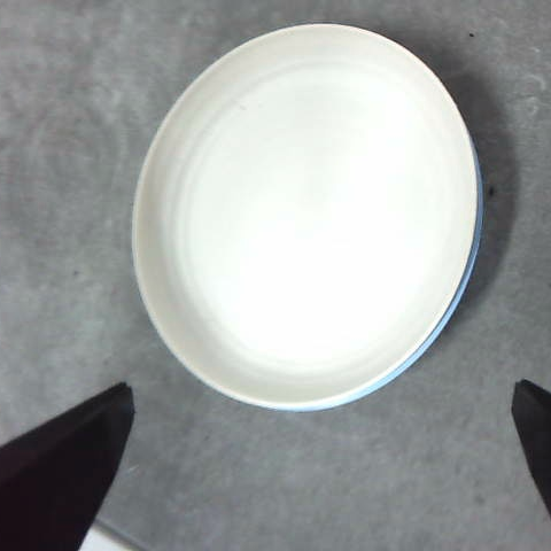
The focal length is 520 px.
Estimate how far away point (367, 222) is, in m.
0.29
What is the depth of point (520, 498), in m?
0.24
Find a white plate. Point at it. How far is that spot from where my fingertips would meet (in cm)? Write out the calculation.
Where the fingertips would meet: pixel (326, 398), depth: about 12.3 cm
White plate: pixel (307, 220), depth: about 30.2 cm
Forward = object depth - fingertip depth = 30.2 - 12.3 = 17.9 cm
Right of the fingertips: about -1.0 cm
Down from the fingertips: about -6.1 cm
Straight-line distance = sqrt(forward^2 + right^2 + down^2) = sqrt(17.9^2 + (-1.0)^2 + (-6.1)^2) = 18.9 cm
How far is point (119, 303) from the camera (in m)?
0.36
